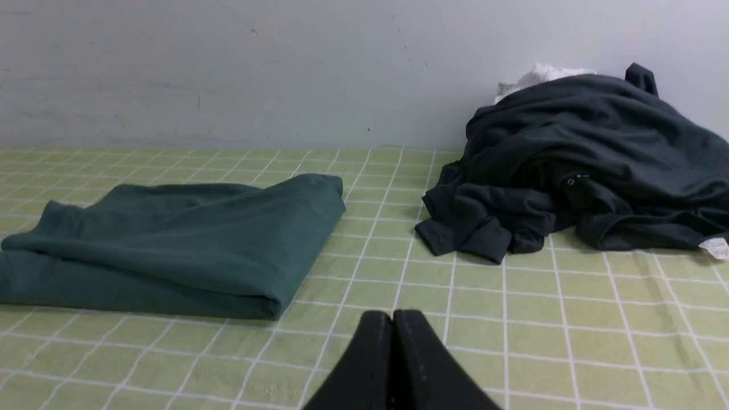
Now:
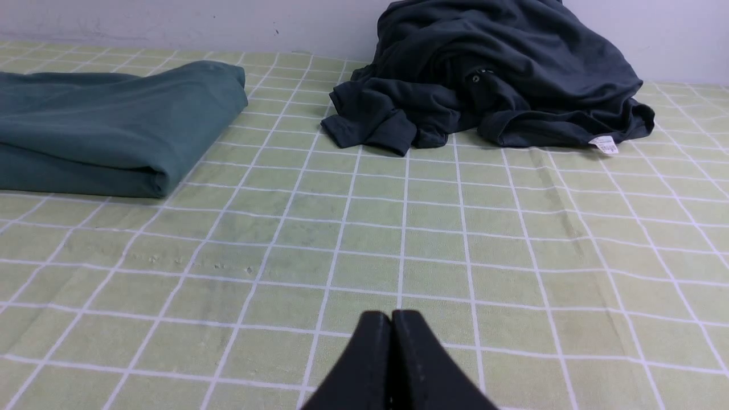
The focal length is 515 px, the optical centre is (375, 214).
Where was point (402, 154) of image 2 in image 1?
[498, 262]
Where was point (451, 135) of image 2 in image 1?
[547, 237]
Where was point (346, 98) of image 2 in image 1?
[438, 202]
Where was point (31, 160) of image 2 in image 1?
[162, 287]
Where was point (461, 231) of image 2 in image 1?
[567, 358]
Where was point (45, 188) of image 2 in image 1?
[173, 311]
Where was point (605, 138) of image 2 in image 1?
[716, 241]
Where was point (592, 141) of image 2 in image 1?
[702, 245]
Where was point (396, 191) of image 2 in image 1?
[495, 307]
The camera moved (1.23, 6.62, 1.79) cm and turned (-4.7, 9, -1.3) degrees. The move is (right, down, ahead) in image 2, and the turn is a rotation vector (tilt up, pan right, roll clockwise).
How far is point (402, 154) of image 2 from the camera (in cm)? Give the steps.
In image 1: (498, 262)
Lens distortion: small
With the camera's turn undone = (498, 262) rotated by (4.7, -9, 1.3) degrees = (414, 221)
Disparity in y = 221 - 154 = 67 px
Pixels from centre = 221 - 214 = 7 px
Depth = (focal length * move down - pixels from centre * move ahead) / disparity = (515 * 6.62 - 7 * 1.79) / 67 = (3409.3 - 12.53) / 67 = 3396.77 / 67 = 50.7 cm
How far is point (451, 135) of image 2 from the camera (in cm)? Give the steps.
In image 1: (547, 237)
Lens distortion: small
With the camera's turn undone = (547, 237) rotated by (4.7, -9, 1.3) degrees = (461, 197)
Disparity in y = 197 - 135 = 62 px
Pixels from centre = 197 - 214 = -17 px
Depth = (focal length * move down - pixels from centre * move ahead) / disparity = (515 * 6.62 - (-17) * 1.79) / 62 = (3409.3 - (-30.43)) / 62 = 3439.73 / 62 = 55.5 cm
